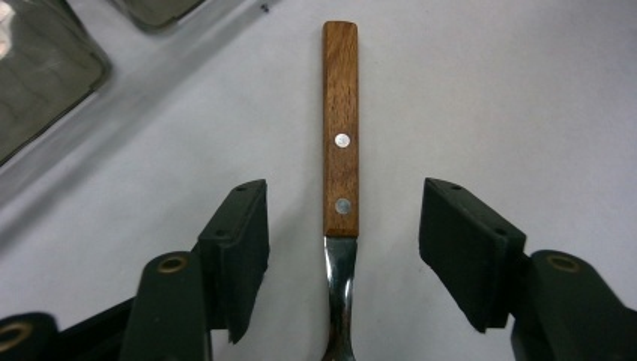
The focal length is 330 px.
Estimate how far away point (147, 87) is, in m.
0.138
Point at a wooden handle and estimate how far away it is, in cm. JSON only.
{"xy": [338, 32], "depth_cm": 14.6}
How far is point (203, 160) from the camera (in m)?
0.132
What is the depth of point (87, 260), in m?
0.116
